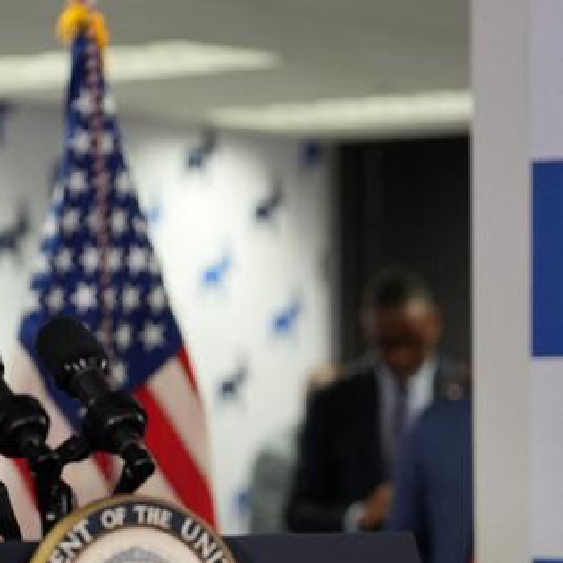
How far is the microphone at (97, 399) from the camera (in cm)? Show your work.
Edge pixels: (74, 317), (115, 495)
True size parallel to the image plane ≈ 12.6 cm
Size in the image = √((115 − 74)² + (495 − 317)²) = 183 px
Focal length ≈ 4170 px
Depth = focal length × true size ÷ size in the image = 4170 × 12.6 ÷ 183 = 287.1 cm
